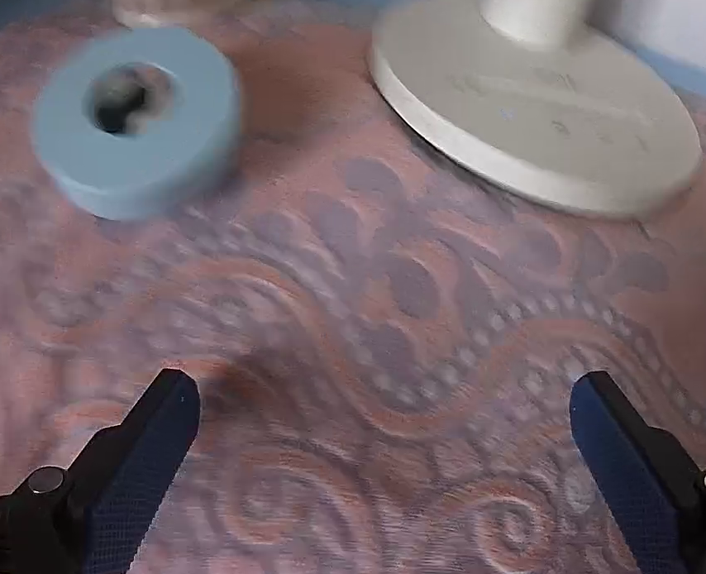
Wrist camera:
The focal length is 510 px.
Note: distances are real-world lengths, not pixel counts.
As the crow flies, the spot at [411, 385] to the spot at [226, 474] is 5.2 cm.
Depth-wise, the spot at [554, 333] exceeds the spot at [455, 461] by 2.1 cm.
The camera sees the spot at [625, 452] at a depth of 7.9 cm.
